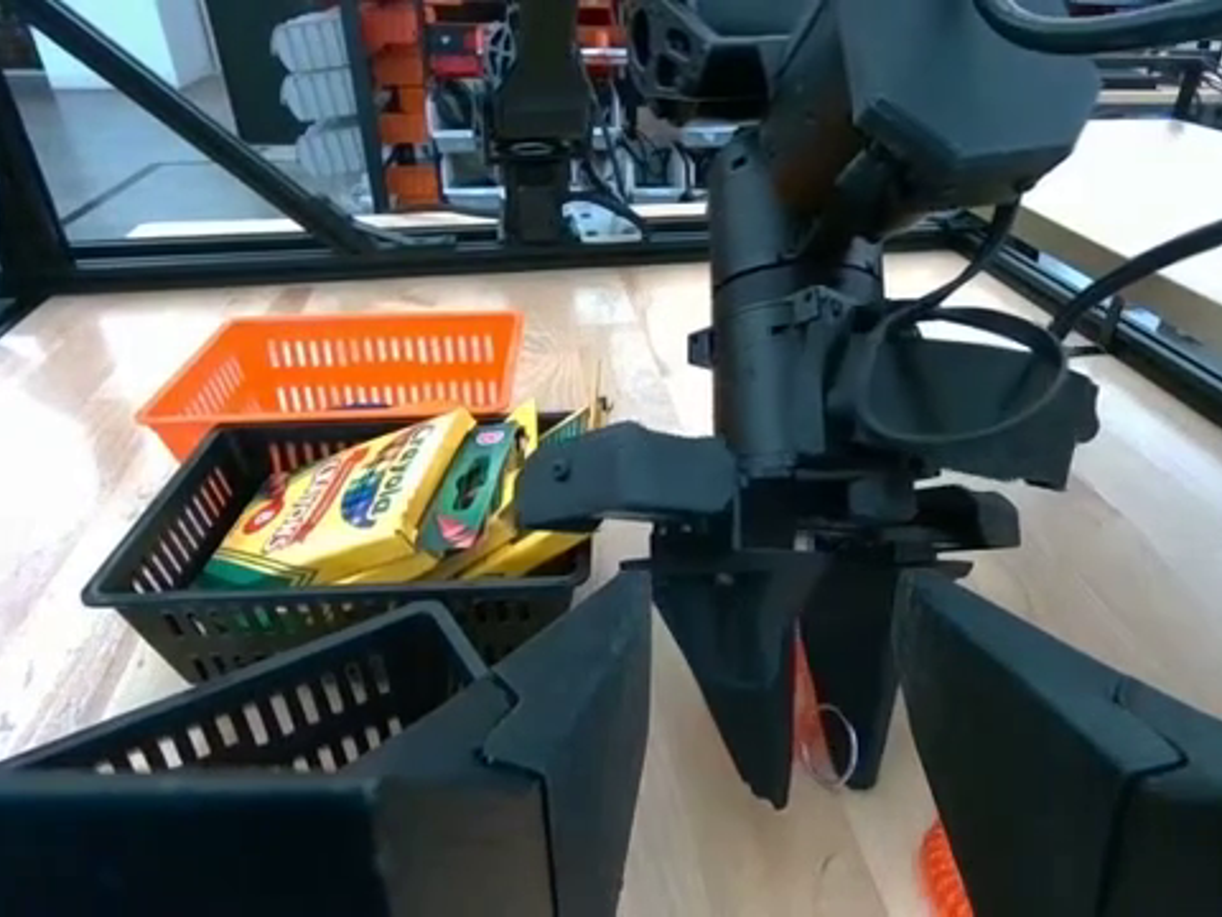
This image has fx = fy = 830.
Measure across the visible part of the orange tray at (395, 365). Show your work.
Physical size ≈ 17.0 cm
Opposite edges: (153, 397), (518, 343)
Apparent size = sqrt((518 - 153)^2 + (397 - 343)^2) = 369 px
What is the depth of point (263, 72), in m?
3.235
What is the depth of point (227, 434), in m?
0.335
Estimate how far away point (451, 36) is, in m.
2.329
